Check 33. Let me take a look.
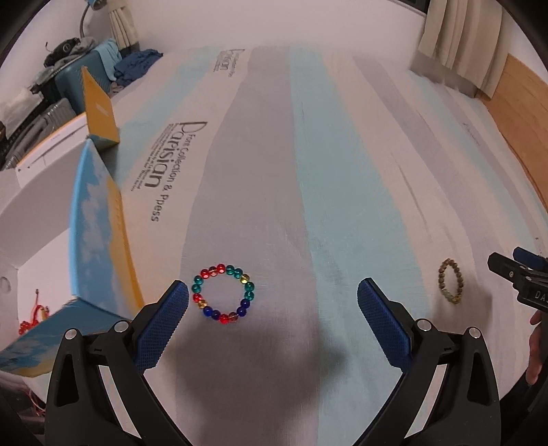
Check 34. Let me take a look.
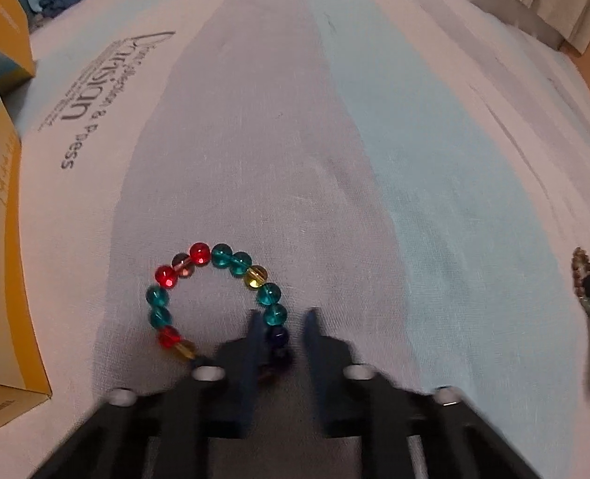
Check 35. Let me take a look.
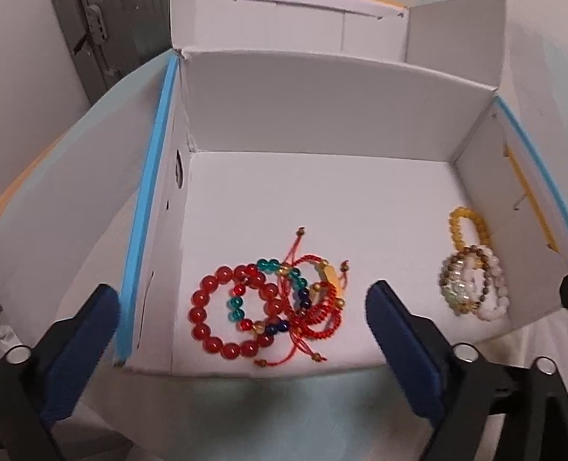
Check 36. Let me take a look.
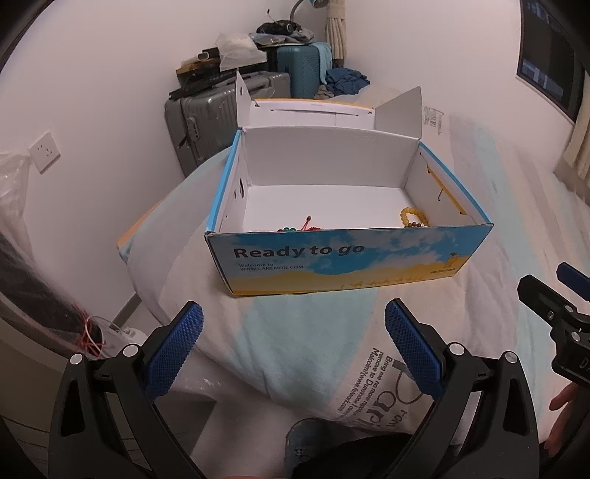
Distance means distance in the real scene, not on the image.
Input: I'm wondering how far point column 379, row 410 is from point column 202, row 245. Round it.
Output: Somewhere around 0.35 m.
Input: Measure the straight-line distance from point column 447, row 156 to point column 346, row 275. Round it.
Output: Looks like 0.64 m.
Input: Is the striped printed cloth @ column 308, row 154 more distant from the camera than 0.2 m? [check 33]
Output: Yes
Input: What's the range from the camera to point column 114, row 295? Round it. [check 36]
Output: 0.71 m from the camera.
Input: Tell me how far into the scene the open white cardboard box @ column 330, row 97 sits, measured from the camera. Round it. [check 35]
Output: About 0.29 m.
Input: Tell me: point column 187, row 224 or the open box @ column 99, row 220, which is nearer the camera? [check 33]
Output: Looks like the open box @ column 99, row 220.
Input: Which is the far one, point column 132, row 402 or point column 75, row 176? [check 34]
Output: The more distant is point column 75, row 176.
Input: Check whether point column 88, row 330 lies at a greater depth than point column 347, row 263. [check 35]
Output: No
